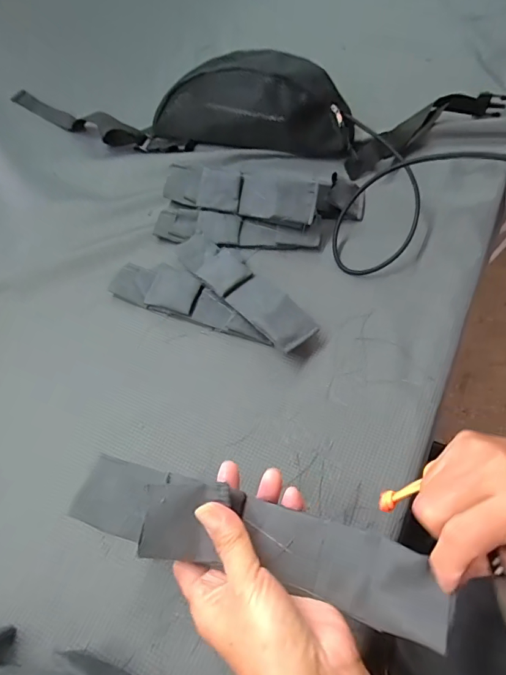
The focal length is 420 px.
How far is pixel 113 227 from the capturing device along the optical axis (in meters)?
0.56

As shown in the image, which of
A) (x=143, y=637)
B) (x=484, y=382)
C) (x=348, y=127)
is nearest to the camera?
(x=143, y=637)

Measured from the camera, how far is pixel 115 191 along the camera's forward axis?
23.83 inches

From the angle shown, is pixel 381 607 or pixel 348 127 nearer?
pixel 381 607

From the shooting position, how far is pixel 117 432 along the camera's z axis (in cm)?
41.2

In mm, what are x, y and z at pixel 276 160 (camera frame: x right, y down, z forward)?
(35, -249, 599)

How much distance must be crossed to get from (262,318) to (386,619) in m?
0.27

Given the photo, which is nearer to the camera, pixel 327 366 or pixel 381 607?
pixel 381 607

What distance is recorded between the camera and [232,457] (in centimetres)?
38.7

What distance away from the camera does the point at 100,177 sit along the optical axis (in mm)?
628

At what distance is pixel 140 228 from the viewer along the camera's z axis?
54.9 cm

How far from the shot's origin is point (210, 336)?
446 mm

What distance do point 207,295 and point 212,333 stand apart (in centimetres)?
4.5

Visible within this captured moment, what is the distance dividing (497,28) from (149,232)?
820 mm

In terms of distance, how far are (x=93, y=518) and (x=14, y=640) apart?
148 millimetres

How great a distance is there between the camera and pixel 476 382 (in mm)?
1279

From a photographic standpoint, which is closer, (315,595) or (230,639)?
(230,639)

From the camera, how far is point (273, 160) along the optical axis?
599mm

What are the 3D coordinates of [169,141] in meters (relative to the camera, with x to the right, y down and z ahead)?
(-0.124, -0.292, 0.645)

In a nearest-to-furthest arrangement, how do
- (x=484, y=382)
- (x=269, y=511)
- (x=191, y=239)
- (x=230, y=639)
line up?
(x=230, y=639)
(x=269, y=511)
(x=191, y=239)
(x=484, y=382)

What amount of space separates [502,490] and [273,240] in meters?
0.38

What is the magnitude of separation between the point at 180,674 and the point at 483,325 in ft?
4.56

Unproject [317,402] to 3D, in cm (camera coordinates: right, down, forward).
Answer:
(6.2, 6.3, 39.5)
